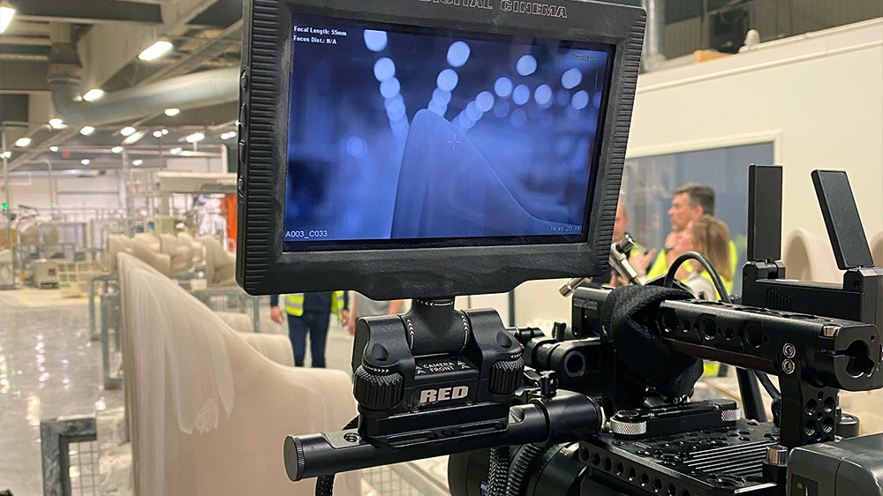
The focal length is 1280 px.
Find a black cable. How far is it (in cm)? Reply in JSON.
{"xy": [726, 299], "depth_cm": 72.7}
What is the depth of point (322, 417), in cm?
98.4
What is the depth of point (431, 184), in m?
0.641
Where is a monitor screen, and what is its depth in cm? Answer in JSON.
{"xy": [439, 136], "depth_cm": 63.8}
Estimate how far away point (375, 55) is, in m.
0.617
